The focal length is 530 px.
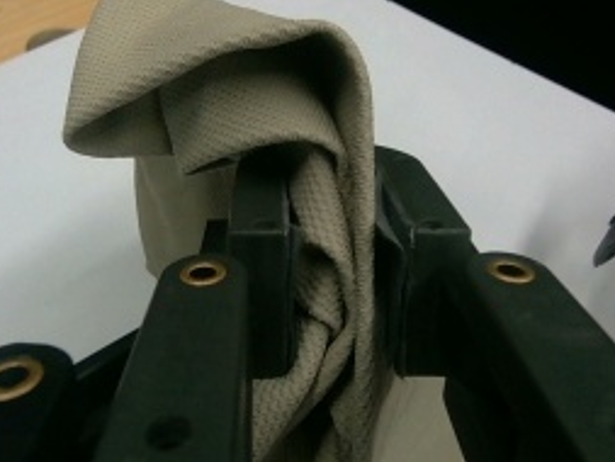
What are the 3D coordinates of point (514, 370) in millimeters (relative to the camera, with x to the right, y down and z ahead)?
(24, 16, 62)

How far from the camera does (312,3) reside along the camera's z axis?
45.1cm

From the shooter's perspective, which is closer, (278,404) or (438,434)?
(278,404)

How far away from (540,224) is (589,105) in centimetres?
16.7

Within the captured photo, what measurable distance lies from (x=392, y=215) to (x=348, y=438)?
0.133ft

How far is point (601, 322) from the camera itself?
302mm

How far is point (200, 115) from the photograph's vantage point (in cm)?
9.4

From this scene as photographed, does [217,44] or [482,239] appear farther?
[482,239]

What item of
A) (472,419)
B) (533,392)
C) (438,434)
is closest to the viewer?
(533,392)

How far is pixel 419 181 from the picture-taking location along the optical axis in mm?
99

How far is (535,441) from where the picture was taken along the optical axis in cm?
5.8

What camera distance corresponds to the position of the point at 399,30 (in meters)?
0.454

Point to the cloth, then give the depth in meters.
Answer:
(258, 79), 0.094 meters

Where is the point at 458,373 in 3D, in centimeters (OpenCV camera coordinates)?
(2.3, 2.2, 8.4)

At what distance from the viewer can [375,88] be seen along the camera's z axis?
1.284 feet

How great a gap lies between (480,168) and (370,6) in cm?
20.4

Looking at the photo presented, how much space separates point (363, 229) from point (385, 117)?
11.63 inches

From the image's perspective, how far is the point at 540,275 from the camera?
0.076 meters
